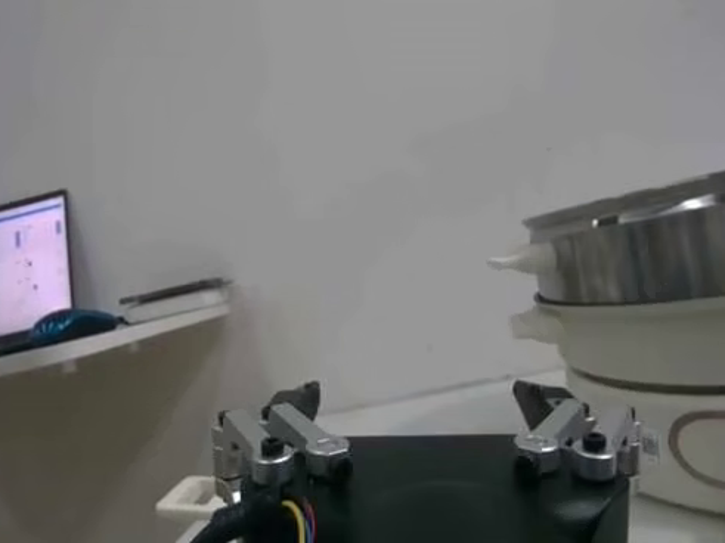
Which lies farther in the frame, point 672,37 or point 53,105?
point 53,105

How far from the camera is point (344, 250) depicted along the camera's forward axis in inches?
30.52

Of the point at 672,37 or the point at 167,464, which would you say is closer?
the point at 672,37

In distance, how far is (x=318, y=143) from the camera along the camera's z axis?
77.2cm

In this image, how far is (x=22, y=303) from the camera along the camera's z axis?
0.887 m

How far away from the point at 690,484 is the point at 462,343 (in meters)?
0.448

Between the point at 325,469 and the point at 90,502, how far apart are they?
37.37 inches

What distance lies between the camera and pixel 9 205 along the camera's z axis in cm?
92.3

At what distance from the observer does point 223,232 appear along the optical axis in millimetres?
813

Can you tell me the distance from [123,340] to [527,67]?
25.80 inches

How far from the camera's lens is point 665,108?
667mm

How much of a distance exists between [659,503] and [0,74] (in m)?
1.134

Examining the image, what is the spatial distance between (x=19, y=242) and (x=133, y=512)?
1.725 ft

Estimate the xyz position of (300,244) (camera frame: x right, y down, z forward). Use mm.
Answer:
(-98, -44, 789)

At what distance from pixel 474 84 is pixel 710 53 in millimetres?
331

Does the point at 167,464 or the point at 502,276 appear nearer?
the point at 502,276

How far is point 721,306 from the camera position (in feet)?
0.907

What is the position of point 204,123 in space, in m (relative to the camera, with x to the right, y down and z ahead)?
(-0.256, -0.242, 0.809)

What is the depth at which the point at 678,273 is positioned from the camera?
0.959 ft

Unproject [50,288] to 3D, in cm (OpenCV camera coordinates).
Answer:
(-54.2, 3.0, 87.6)

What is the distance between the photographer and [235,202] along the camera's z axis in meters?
0.806
